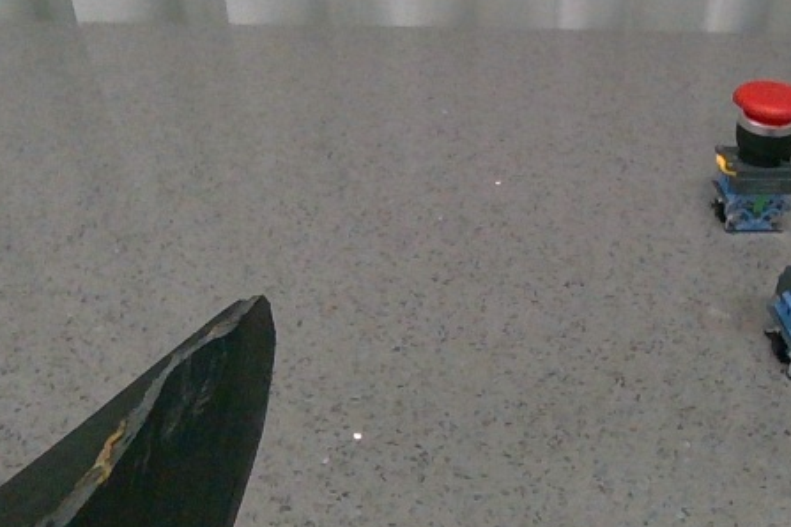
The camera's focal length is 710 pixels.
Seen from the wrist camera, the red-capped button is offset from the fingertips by 131 millimetres right.
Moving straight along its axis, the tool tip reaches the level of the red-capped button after 242 millimetres.
